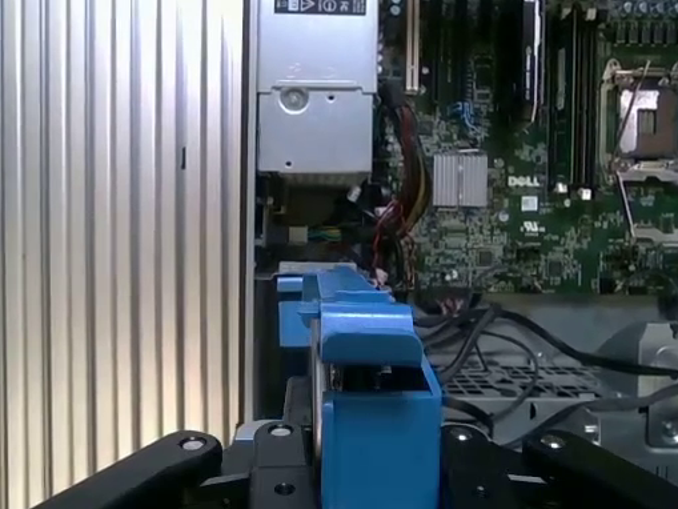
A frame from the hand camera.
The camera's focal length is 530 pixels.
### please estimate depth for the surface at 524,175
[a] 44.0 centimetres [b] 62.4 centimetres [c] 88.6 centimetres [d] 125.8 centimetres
[a]

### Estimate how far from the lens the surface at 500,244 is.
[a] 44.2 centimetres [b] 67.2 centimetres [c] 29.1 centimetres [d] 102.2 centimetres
[a]

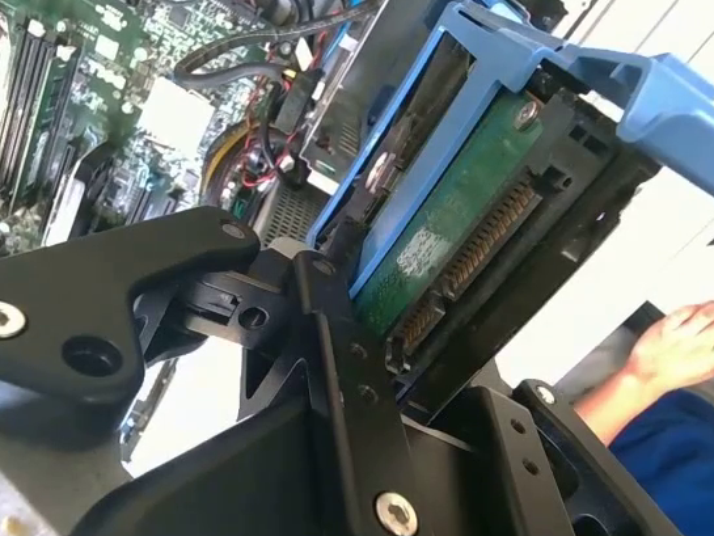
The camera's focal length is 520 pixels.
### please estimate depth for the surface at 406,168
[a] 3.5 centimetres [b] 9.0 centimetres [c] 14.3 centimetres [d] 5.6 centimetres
[c]

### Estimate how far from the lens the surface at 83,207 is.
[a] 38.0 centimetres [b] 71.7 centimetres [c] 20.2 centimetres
[a]

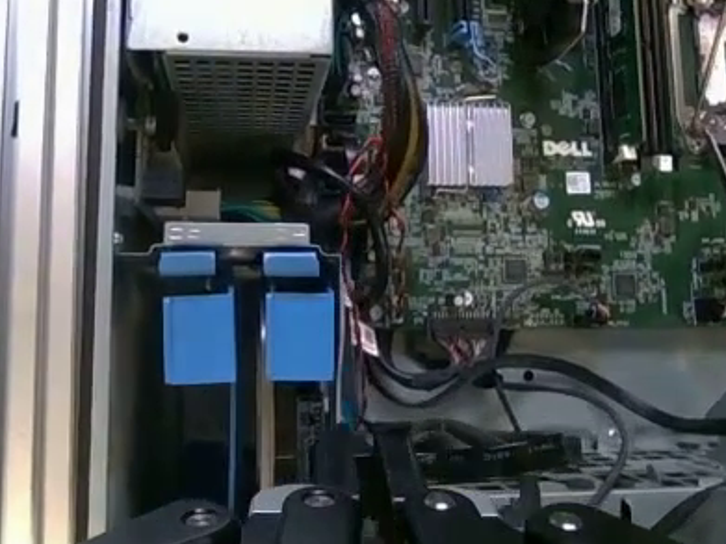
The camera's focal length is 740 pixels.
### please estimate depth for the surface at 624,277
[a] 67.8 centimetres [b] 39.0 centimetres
[b]

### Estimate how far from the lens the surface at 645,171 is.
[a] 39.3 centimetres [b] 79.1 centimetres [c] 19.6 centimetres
[a]

